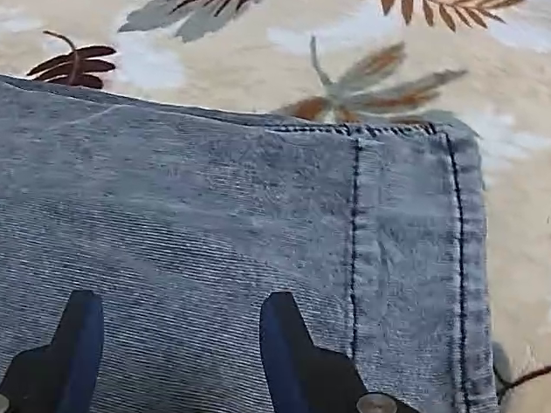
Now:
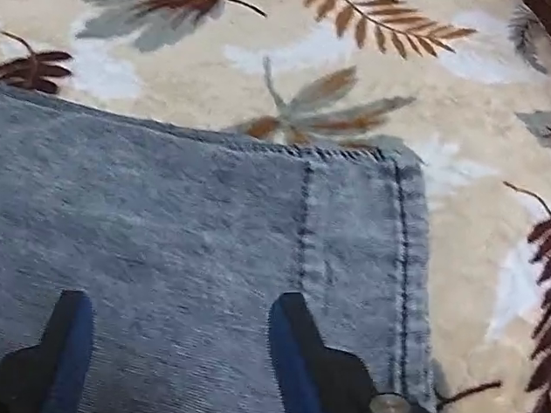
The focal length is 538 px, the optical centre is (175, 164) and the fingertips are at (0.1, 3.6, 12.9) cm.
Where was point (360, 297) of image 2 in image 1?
[416, 278]
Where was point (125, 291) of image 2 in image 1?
[170, 280]
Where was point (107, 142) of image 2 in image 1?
[151, 131]
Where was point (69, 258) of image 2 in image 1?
[113, 249]
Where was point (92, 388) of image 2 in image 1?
[134, 380]
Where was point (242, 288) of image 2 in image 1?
[292, 273]
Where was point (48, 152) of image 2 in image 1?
[90, 144]
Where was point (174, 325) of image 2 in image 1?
[221, 313]
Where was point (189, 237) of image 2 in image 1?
[237, 222]
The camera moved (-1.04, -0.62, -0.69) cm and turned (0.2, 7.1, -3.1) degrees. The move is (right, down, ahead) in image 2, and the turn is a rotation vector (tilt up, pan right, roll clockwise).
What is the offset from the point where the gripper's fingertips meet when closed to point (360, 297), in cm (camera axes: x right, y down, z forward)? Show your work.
Match in image 1: (416, 278)
Lens distortion: too large to triangulate
Depth: about 23.4 cm
Right of the camera: about 8.6 cm
Down from the camera: about 6.2 cm
From the fingertips = (right, down, depth) - fingertips = (8.6, 6.2, 23.4) - (0.1, 3.6, 12.9) = (8.5, 2.6, 10.5) cm
Would the fingertips close on that exact spot? no
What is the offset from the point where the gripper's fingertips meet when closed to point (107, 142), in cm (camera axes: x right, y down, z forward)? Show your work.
Match in image 1: (151, 131)
Lens distortion: small
With the camera's turn undone = (151, 131) rotated by (-0.2, -7.1, 3.1) degrees = (85, 129)
Parallax in x = 85 - 107 = -22 px
Pixels from centre = 85 - 175 = -90 px
Depth = (focal length * move right - pixels from centre * move ahead) / parallax = (538 * (-1.04) - (-90) * (-0.69)) / (-22) = (-559.52 - 62.1) / (-22) = -621.62 / (-22) = 28.3 cm
Right of the camera = (x - centre x) * depth / focal length = (107 - 175) * 28.3 / 538 = -3.6 cm
Down from the camera = (y - centre y) * depth / focal length = (142 - 164) * 28.3 / 538 = -1.2 cm
From the fingertips = (right, down, depth) - fingertips = (-3.6, -1.2, 28.3) - (0.1, 3.6, 12.9) = (-3.7, -4.8, 15.4) cm
Would the fingertips close on that exact spot? no
